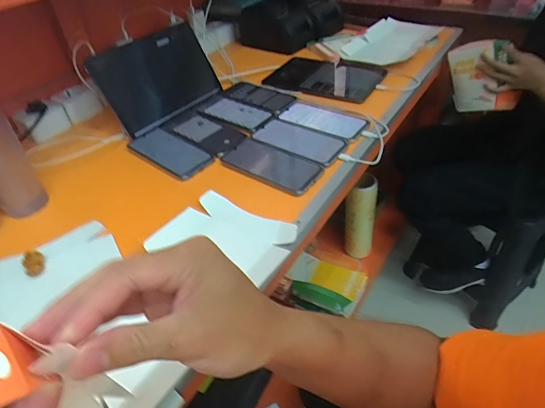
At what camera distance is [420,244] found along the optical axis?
1267 millimetres

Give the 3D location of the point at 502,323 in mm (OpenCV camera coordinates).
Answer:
(879, 454, 1400)

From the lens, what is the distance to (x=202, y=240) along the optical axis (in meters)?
0.221

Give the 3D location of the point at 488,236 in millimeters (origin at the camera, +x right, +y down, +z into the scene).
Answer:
(696, 105, 1183)

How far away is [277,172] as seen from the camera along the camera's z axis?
0.634 meters

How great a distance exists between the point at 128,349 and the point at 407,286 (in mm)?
1369

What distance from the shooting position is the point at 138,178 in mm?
614

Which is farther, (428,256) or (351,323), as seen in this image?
(428,256)

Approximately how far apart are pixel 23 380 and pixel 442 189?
1286mm

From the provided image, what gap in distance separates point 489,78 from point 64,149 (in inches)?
39.54

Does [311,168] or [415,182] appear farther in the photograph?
[415,182]

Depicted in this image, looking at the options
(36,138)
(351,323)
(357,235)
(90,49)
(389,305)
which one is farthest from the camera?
(389,305)

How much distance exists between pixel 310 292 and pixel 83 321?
0.891 m

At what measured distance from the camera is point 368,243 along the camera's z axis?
1.277 metres

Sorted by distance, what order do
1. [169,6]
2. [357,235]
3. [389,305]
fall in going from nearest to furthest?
[169,6]
[357,235]
[389,305]

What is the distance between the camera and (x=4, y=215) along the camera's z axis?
565 mm

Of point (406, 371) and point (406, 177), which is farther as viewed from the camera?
point (406, 177)

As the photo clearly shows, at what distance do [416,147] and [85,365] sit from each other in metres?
1.215

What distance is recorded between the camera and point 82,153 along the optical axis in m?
0.662

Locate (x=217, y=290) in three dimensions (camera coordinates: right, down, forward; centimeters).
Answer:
(-3.1, 4.9, 20.7)

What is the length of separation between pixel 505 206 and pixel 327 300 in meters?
0.696

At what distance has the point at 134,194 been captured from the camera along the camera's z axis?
1.974 ft

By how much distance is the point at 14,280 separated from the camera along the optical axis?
46.8 centimetres
